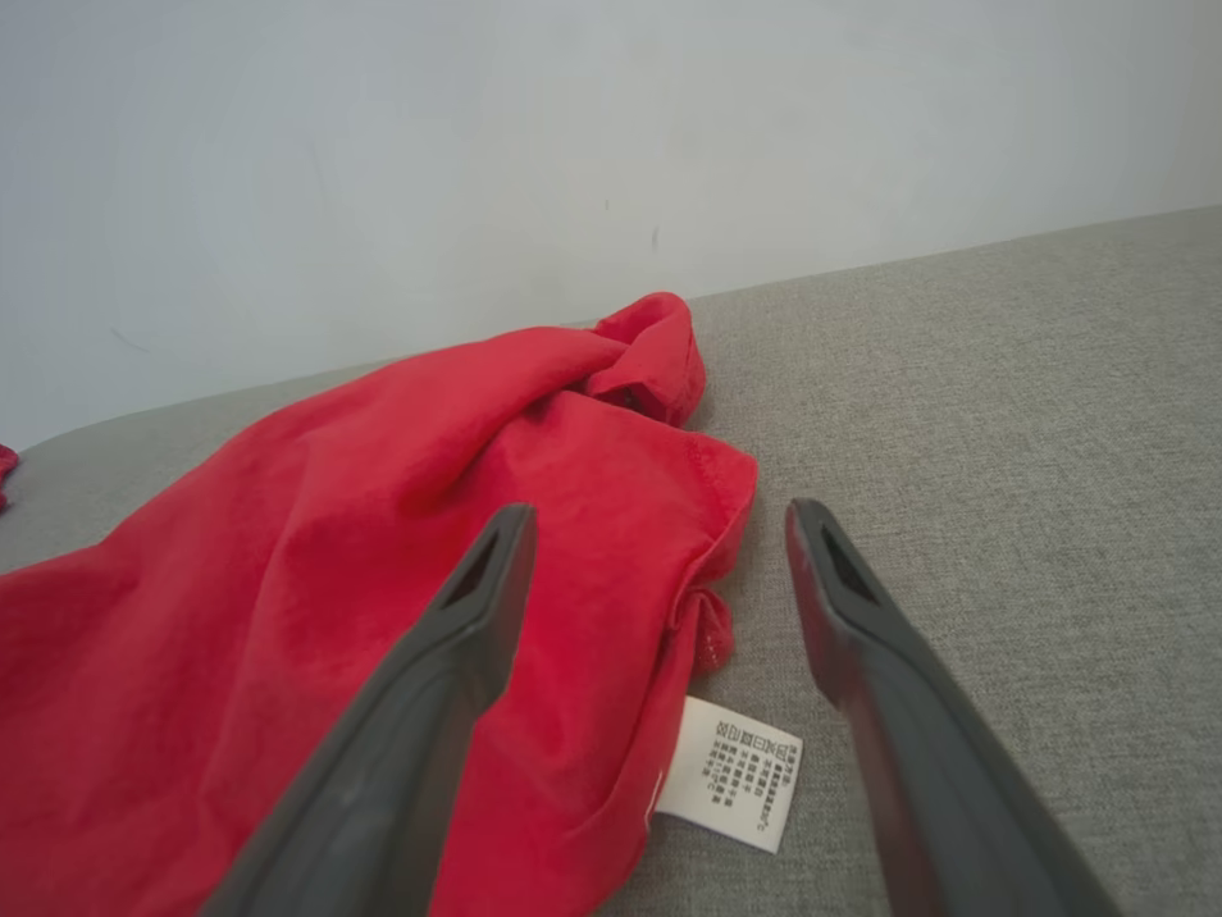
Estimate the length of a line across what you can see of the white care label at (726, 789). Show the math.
Real size ~ 2.6 cm
Edge pixels: (712, 830), (752, 718)
Size in pixels = sqrt((752 - 712)**2 + (830 - 718)**2) = 119 px
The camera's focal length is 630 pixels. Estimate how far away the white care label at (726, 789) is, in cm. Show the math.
Distance from the camera = focal length * real size / size in pixels = 630 * 2.6 / 119 = 13.8 cm
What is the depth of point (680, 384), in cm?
22.9
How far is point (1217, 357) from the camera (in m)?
0.224
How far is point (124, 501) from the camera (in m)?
0.323
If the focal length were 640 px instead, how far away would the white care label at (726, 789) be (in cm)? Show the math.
Distance from the camera = focal length * real size / size in pixels = 640 * 2.6 / 119 = 14.0 cm
